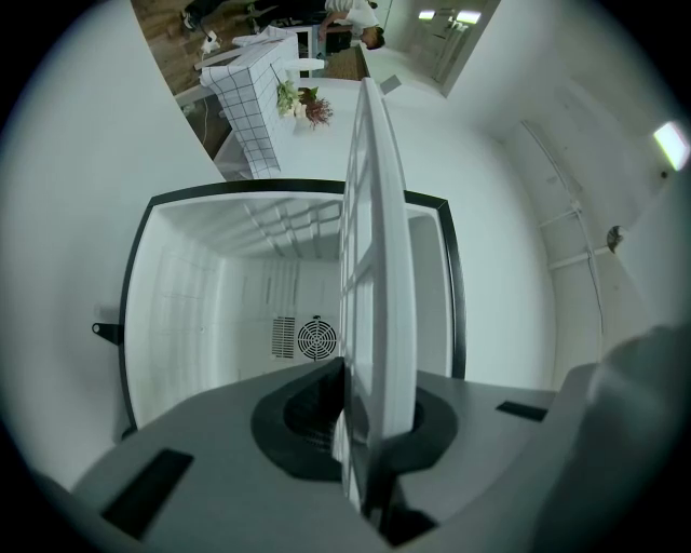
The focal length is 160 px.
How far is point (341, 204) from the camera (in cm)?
18.8
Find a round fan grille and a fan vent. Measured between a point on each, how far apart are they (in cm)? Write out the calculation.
Round fan grille: at (315, 337), depth ≈ 32.8 cm
Fan vent: at (284, 325), depth ≈ 33.7 cm
Offset in the image plane ≈ 7.4 cm
Depth offset = 33.7 - 32.8 = 0.9 cm
Straight-line distance = √(offset in the image plane² + depth offset²) = √(7.4² + 0.9²) = 7.5 cm
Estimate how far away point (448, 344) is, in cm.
15.9
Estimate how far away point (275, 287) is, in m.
0.352
